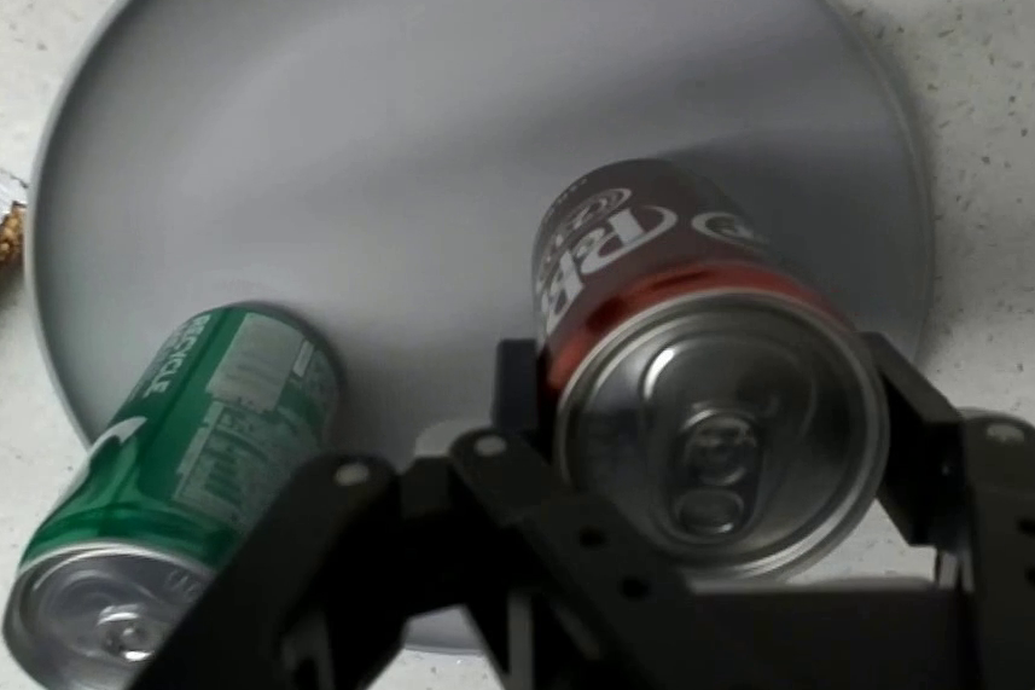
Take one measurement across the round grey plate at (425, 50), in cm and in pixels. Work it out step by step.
Actual span ~ 24.5 cm
Opposite edges: (38, 160), (922, 160)
Span in pixels = 922 - 38 = 884 px
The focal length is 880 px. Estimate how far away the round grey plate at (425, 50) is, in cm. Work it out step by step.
Depth = focal length * actual span / span in pixels = 880 * 24.5 / 884 = 24.4 cm
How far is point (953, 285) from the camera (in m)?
0.28
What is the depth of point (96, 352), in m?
0.27
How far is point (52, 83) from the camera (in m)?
0.24
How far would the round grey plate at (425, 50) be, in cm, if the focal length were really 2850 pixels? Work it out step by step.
Depth = focal length * actual span / span in pixels = 2850 * 24.5 / 884 = 79.0 cm
